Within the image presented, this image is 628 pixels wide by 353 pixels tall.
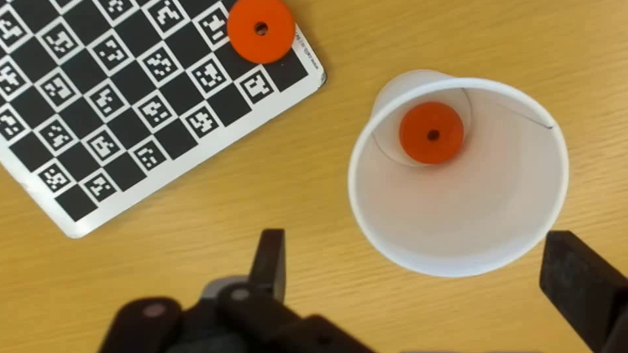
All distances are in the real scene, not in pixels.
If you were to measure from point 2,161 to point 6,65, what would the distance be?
0.060 metres

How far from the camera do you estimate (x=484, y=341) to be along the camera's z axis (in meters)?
0.354

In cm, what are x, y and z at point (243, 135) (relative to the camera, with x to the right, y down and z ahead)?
(-4.2, -2.5, 29.3)

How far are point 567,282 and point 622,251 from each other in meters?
0.222

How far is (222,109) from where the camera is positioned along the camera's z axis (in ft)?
0.945

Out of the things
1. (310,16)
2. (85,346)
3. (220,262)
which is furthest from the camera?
(85,346)

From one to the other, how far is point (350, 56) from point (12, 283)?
0.974 ft

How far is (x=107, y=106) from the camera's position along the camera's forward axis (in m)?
0.288

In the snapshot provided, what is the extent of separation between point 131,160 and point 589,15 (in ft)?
0.918

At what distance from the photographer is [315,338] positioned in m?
0.092

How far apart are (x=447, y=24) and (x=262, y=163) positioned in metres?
0.140

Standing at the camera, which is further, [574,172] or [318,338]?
[574,172]

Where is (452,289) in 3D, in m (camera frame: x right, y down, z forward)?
(0.098, 0.080, 0.339)

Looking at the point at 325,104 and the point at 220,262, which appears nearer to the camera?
the point at 325,104

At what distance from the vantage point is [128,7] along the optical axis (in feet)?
0.883

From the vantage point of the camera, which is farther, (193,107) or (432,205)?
(193,107)

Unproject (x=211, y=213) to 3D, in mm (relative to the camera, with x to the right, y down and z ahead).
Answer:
(-69, 25, 328)

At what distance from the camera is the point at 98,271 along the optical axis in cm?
35.1

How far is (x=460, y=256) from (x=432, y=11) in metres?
0.142

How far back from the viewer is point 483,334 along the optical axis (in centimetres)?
35.1

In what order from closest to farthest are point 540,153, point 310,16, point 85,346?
point 540,153 < point 310,16 < point 85,346

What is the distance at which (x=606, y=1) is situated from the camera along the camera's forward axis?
263 mm

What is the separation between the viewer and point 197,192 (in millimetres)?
323
